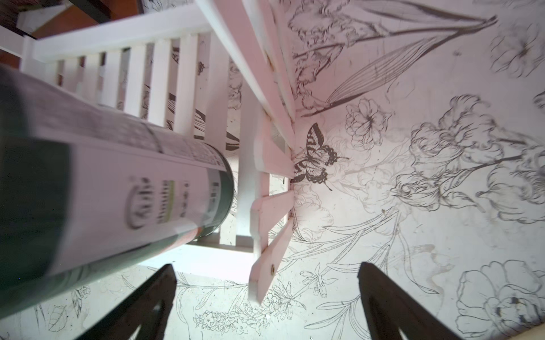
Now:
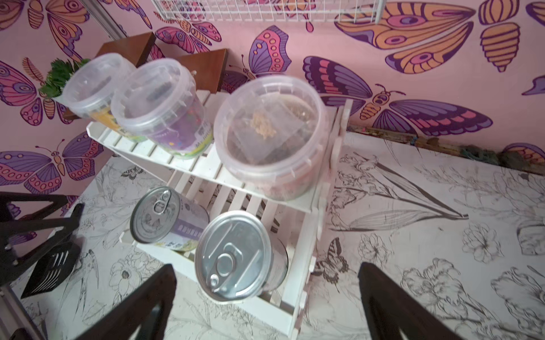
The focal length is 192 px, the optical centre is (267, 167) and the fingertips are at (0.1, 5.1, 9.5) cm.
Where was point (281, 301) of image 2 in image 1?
[237, 237]
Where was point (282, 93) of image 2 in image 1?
out of view
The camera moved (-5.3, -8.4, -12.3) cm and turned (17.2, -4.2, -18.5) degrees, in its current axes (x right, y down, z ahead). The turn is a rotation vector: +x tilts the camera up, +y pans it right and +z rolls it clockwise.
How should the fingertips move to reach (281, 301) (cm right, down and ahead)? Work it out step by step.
Match in image 1: (237, 237)
Lens distortion: small
With the camera's turn undone = (237, 237) rotated by (-17.2, 4.2, 18.5) degrees = (214, 296)
Shift in x = 214 − 281 = -67 px
Pixels from centre = 214 − 267 = -53 px
Depth = (focal length × move right − pixels from centre × move ahead) / shift = (192 × (-5.3) − (-53) × (-12.3)) / (-67) = (-1017.6 − 651.9) / (-67) = -1669.5 / (-67) = 24.9 cm
Right of the camera ≈ 1.8 cm
Down from the camera ≈ 16.4 cm
Offset = (right, down, depth) − fingertips = (1.8, 16.4, 24.9) − (0.1, 5.1, 9.5) = (1.7, 11.3, 15.4) cm
Would closing now pinch that exact spot? no
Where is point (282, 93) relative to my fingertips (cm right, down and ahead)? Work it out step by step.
Match in image 1: out of view, so can't triangulate
Depth ≈ 12.6 cm
Right of the camera ≈ 0.9 cm
Down from the camera ≈ -4.5 cm
Offset = (right, down, depth) − fingertips = (0.9, -4.5, 12.6) − (0.1, 5.1, 9.5) = (0.8, -9.6, 3.1) cm
Would closing now pinch that exact spot? no
